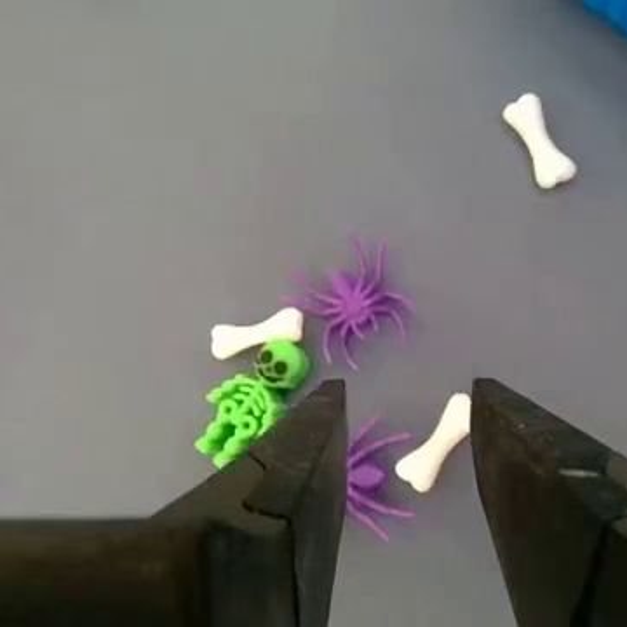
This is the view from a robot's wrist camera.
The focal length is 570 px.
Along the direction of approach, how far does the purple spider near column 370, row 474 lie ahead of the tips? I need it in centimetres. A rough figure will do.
2 centimeters
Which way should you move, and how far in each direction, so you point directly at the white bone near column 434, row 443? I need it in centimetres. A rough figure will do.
1 centimeter to the right, 2 centimeters down
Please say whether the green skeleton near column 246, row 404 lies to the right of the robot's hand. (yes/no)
no
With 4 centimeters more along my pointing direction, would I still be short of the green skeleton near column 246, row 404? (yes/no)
no
